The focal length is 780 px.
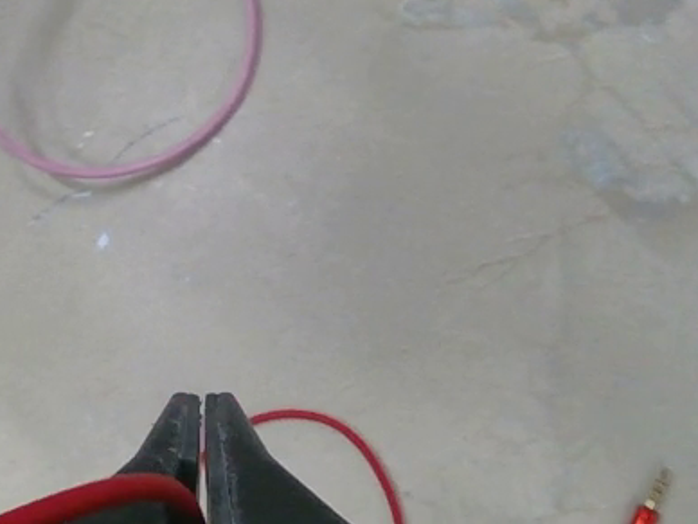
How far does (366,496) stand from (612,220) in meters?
0.128

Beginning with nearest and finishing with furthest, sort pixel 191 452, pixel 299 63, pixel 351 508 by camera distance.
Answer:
pixel 191 452 < pixel 351 508 < pixel 299 63

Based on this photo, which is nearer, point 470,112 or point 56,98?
point 470,112

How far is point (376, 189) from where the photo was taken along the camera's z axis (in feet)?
0.974

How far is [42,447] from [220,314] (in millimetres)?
93

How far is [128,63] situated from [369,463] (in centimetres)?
18.4

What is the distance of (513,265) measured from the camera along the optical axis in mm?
288

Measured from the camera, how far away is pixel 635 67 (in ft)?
0.958

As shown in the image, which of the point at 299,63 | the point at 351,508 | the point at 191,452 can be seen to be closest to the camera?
the point at 191,452

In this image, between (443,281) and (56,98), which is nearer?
(443,281)

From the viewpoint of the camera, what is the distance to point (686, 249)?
283 mm

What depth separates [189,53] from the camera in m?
0.312

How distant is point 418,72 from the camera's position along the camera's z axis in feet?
0.984

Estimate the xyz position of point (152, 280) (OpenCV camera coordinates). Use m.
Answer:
(-0.078, 0.007, 0.302)

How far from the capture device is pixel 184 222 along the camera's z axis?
0.304 m

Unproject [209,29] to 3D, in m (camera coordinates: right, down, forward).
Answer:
(-0.056, -0.091, 0.312)

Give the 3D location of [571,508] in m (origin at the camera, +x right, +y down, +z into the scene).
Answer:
(0.074, 0.084, 0.276)

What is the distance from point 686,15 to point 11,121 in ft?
0.839

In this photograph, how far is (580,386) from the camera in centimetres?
28.1

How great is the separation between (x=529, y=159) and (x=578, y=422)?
0.092 meters

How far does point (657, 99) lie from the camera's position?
0.290m

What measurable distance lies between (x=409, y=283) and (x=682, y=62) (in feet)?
0.380

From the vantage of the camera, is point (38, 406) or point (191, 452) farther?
point (38, 406)
